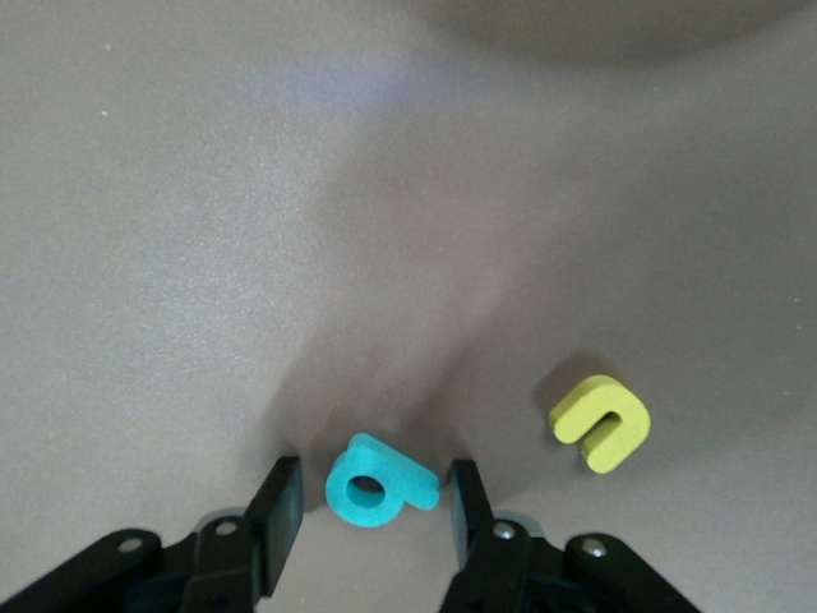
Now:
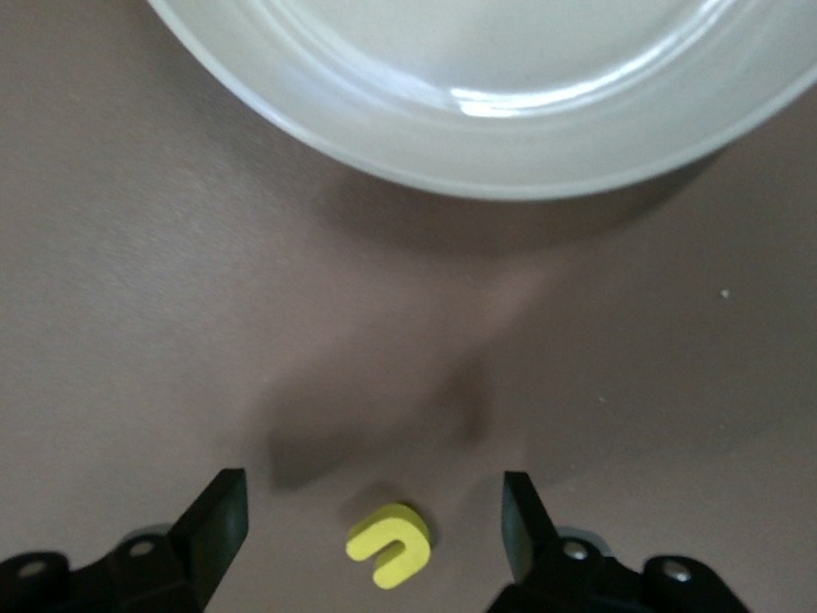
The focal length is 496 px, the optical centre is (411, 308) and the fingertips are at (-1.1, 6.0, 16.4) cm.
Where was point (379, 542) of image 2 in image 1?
[591, 417]
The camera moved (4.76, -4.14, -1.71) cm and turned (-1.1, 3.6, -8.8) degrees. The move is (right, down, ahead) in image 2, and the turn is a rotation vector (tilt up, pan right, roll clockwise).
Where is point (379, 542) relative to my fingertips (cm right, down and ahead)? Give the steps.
Match in image 1: (591, 417)
Lens distortion: small
Without the rotation = (591, 417) rotated by (1.1, -3.6, 8.8) degrees = (538, 428)
Parallax in x = 538 - 379 = 159 px
Pixels from centre = 538 - 411 = 127 px
Depth = (focal length * move right - pixels from centre * move ahead) / parallax = (496 * 4.76 - 127 * (-1.71)) / 159 = (2360.96 - (-217.17)) / 159 = 2578.13 / 159 = 16.2 cm
Right of the camera = (x - centre x) * depth / focal length = (379 - 411) * 16.2 / 496 = -1.0 cm
Down from the camera = (y - centre y) * depth / focal length = (542 - 308) * 16.2 / 496 = 7.6 cm
Offset = (right, down, depth) - fingertips = (-1.0, 7.6, 16.2) - (-1.1, 6.0, 16.4) = (0.1, 1.6, -0.2) cm
Between the fingers? maybe
